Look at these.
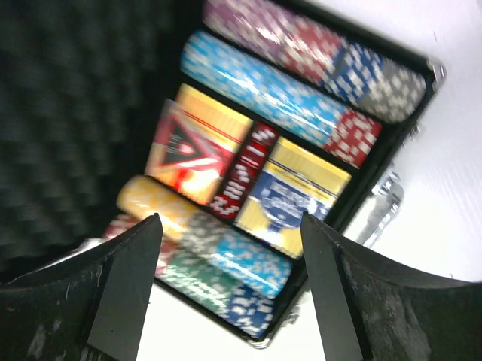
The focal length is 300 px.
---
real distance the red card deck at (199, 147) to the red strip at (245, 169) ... 4.6 centimeters
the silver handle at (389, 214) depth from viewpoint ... 26.9 centimeters
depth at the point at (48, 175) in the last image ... 22.0 centimeters
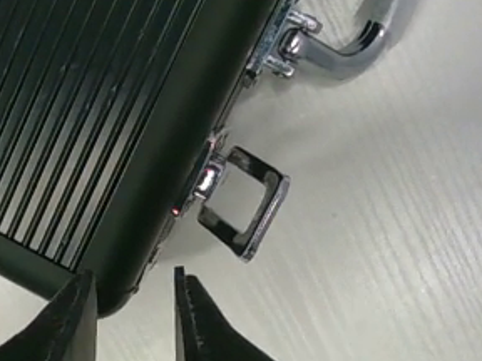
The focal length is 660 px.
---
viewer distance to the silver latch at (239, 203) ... 23.9 centimeters
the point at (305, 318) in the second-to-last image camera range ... 31.0 centimeters
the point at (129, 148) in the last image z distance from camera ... 17.8 centimeters
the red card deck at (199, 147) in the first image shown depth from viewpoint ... 26.8 centimeters
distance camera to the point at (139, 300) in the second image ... 24.6 centimeters
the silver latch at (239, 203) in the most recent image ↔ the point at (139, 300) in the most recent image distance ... 5.3 centimeters
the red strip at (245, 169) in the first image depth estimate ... 26.9 centimeters
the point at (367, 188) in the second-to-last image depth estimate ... 24.1 centimeters
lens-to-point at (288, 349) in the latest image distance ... 24.5 centimeters
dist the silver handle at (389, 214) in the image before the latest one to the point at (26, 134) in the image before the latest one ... 29.0 centimeters
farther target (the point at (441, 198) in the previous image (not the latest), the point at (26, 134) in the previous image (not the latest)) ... the point at (441, 198) in the previous image (not the latest)
